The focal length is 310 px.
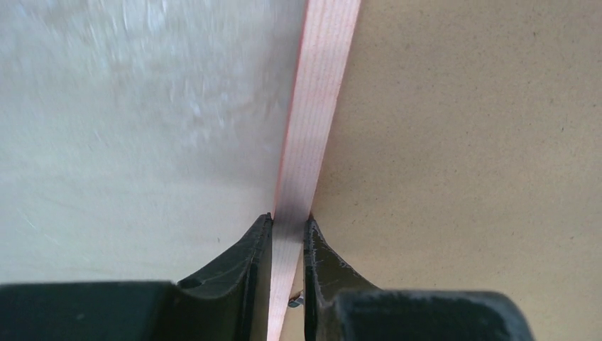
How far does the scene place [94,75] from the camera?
0.420 ft

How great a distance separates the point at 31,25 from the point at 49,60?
0.50 inches

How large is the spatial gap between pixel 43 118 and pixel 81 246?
0.088m

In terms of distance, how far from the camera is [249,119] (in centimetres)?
14.1

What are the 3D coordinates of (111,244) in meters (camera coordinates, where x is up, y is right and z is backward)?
(-0.044, -0.120, -0.187)

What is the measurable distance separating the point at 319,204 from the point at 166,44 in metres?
0.098

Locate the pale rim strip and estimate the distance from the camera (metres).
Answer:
(316,106), 0.115 metres

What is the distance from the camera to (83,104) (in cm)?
13.5

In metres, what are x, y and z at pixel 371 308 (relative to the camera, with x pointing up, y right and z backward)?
(-0.014, 0.007, -0.032)

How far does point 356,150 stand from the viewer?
136mm

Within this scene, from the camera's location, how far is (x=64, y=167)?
0.154 m

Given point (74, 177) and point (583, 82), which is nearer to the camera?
point (583, 82)

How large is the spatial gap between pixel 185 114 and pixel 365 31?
86mm

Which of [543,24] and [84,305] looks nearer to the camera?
[84,305]

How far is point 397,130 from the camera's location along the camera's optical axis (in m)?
0.131

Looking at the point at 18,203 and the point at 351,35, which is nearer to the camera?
the point at 351,35

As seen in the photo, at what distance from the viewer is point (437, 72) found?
0.116 meters

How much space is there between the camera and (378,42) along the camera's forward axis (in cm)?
10.9
